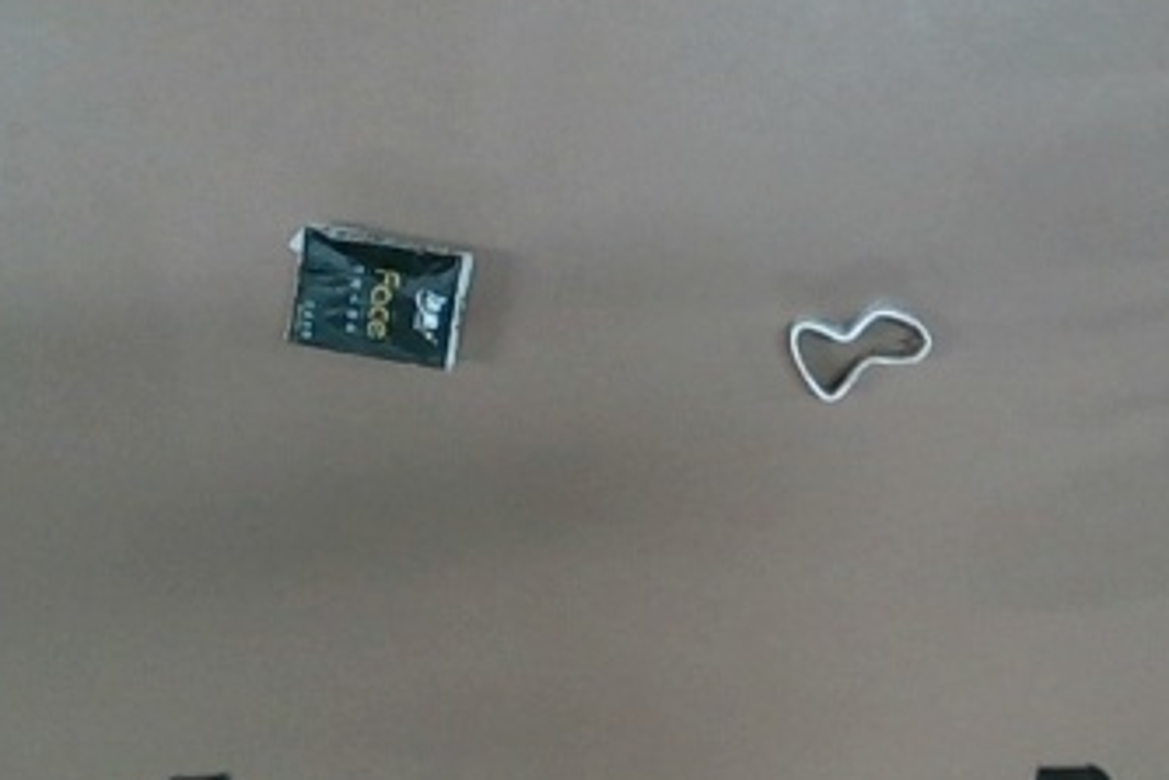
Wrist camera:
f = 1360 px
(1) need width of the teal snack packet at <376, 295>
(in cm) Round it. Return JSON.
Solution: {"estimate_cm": 8}
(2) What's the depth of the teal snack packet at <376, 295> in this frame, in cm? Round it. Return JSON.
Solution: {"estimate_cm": 61}
